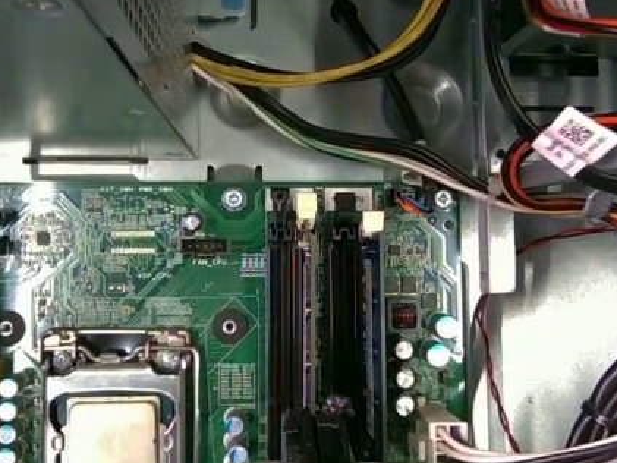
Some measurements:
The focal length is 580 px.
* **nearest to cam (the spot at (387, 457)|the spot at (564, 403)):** The spot at (387, 457).
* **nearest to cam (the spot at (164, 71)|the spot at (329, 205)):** The spot at (164, 71).
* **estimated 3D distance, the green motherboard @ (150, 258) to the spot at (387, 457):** 10.2 centimetres.
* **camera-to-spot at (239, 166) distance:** 20.9 centimetres.
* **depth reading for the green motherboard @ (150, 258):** 19.7 centimetres.
